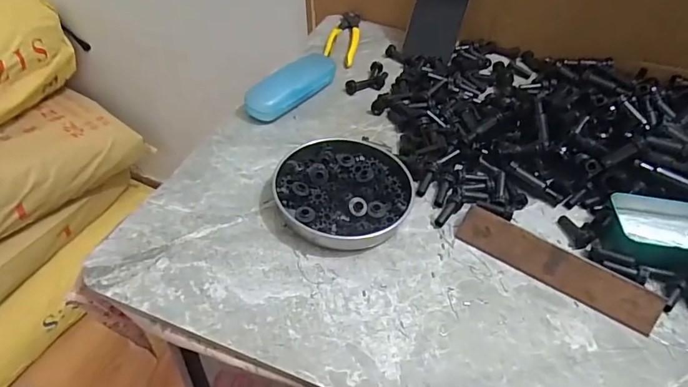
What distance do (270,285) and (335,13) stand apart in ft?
1.91

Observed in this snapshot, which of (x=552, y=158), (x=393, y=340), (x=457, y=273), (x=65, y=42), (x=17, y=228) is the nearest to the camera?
(x=393, y=340)

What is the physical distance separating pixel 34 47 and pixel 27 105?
132 mm

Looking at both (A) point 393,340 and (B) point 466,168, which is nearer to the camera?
(A) point 393,340

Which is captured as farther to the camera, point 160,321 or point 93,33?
point 93,33

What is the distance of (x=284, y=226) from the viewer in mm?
451

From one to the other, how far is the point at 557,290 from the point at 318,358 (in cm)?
23.1

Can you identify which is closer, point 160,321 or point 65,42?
point 160,321

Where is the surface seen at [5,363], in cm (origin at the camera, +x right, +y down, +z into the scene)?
(-76.1, 38.2, 102.6)

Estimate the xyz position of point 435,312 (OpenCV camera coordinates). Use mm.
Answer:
(80, 103, 397)

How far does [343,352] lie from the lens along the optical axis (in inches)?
14.37

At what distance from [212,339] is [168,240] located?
0.12 m

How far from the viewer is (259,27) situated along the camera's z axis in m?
1.11

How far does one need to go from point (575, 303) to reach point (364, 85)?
15.43 inches

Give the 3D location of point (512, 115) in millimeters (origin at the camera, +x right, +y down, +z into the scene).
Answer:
(205, -95, 557)

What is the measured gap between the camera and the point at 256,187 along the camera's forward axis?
1.602ft

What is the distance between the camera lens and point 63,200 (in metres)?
1.05

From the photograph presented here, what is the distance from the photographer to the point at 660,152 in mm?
500

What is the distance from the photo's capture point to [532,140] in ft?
1.80

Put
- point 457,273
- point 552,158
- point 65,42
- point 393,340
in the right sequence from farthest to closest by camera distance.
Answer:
point 65,42 > point 552,158 > point 457,273 > point 393,340

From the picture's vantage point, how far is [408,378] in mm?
353

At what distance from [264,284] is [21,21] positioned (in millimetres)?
988

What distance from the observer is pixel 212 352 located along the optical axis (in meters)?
0.36
